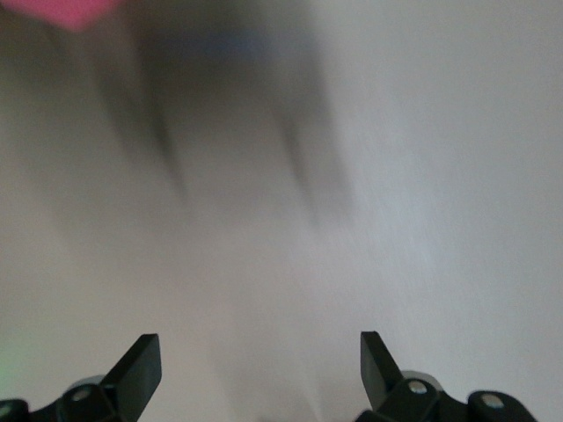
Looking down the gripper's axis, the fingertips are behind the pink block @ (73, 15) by 10.0 centimetres.
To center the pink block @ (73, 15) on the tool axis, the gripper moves 13.7 centimetres left and 19.0 centimetres up.
